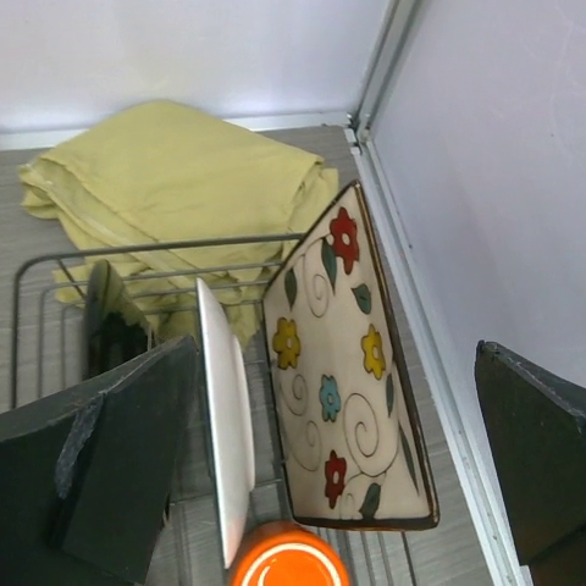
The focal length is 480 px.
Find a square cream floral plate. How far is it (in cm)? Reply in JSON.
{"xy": [341, 379], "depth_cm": 34.0}
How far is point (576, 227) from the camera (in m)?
0.357
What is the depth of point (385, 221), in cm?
60.1
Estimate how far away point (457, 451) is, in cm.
48.6
